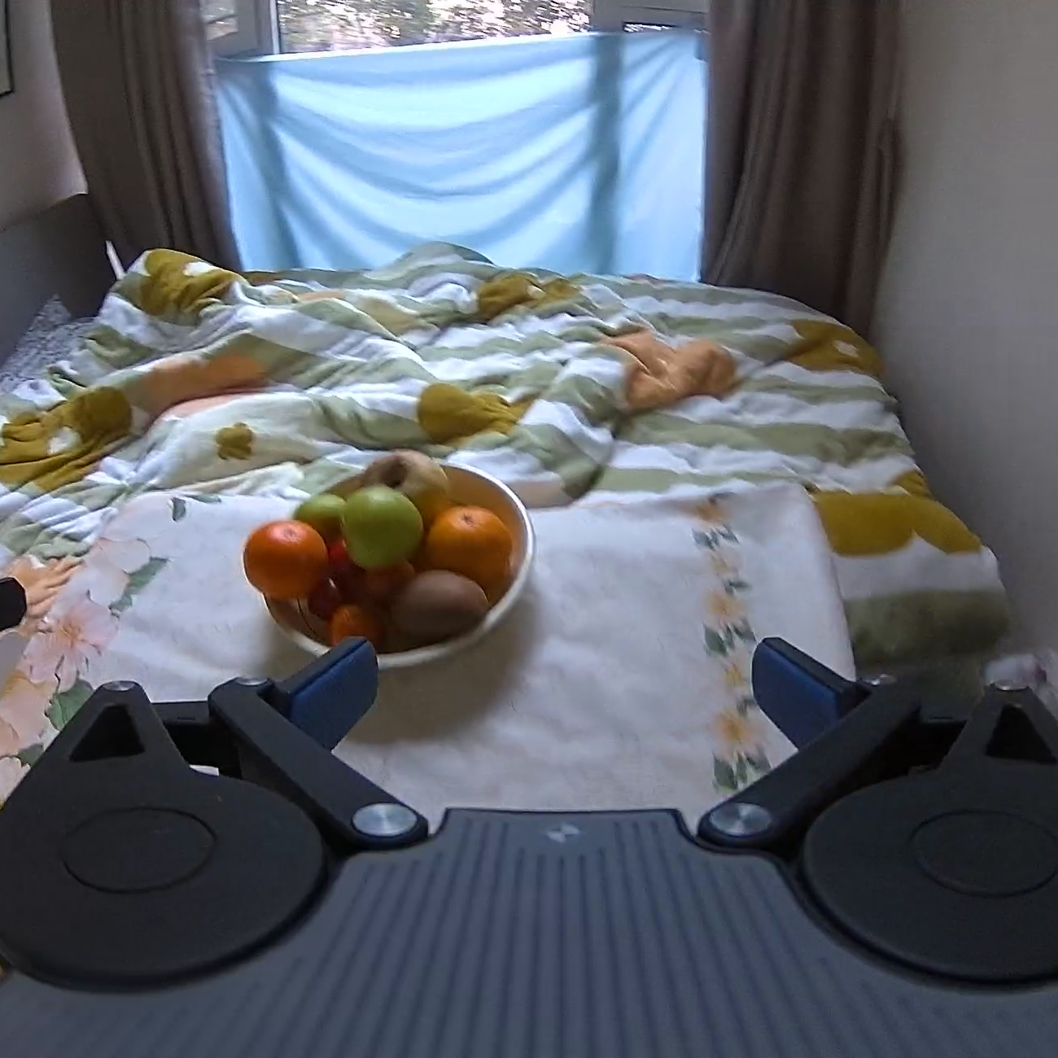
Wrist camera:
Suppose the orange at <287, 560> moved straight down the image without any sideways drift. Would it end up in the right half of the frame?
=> no
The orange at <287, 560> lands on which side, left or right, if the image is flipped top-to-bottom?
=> left
